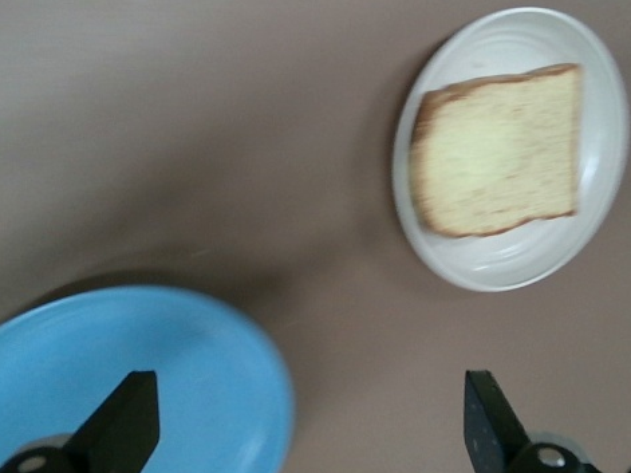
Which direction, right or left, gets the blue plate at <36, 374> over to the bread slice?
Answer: right
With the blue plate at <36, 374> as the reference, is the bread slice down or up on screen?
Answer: up
